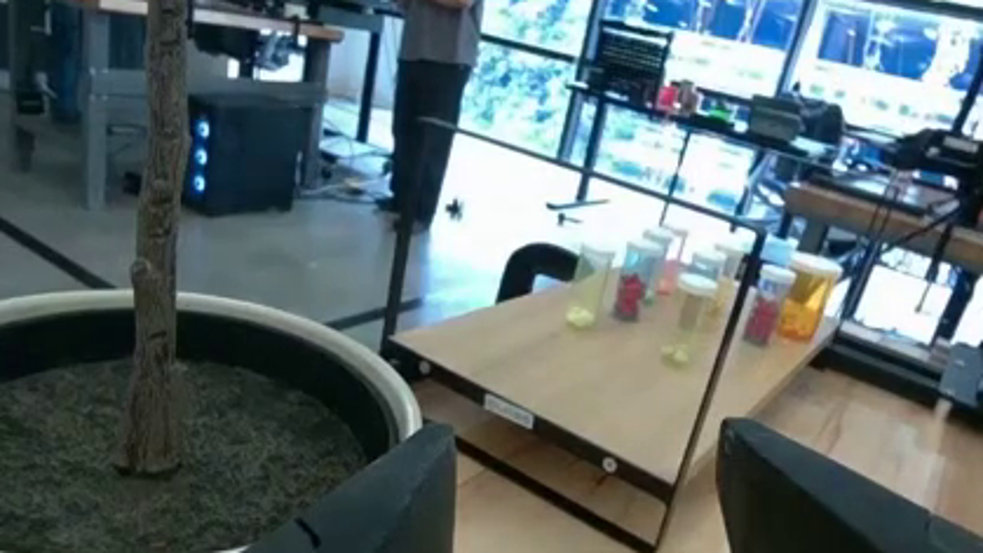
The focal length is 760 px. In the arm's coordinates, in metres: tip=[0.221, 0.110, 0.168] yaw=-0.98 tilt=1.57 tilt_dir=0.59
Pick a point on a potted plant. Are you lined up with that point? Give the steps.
Potted plant: at (31, 467)
Where the gripper would land if it went straight down: below the image
Gap right in the image: about -0.112 m
Gap up in the image: about 0.059 m
Image right, in the arm's axes = (cos(yaw), sin(yaw)) = (cos(-0.98), sin(-0.98)) = (0.557, -0.830)
Image up, in the arm's axes = (-sin(yaw), cos(yaw)) = (0.830, 0.557)
Move = gap right * image right + gap up * image up = -0.112 * (0.557, -0.830) + 0.059 * (0.830, 0.557) = (-0.013, 0.126) m
Goal = tip + move = (0.221, 0.110) + (-0.013, 0.126) = (0.208, 0.236) m
Distance to move = sqrt((-0.013)^2 + 0.126^2) = 0.127 m
Lined up (within 0.02 m)? 0.127 >= 0.02, so no
